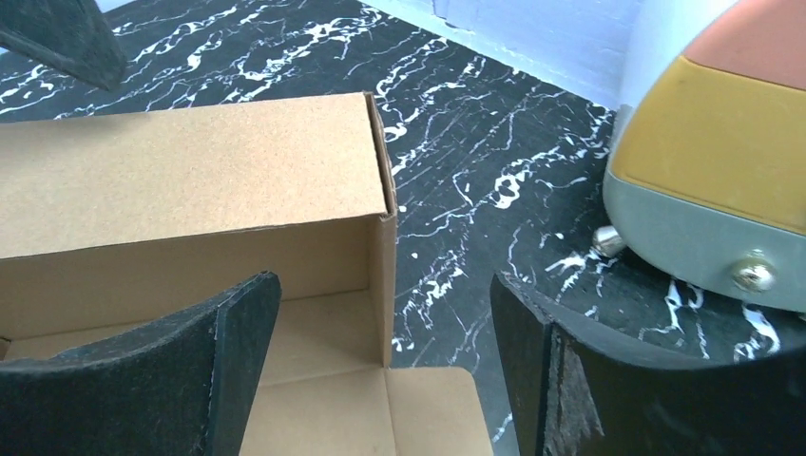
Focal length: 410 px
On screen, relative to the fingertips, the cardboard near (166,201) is higher.
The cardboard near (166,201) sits 7 cm from the gripper's fingertips.
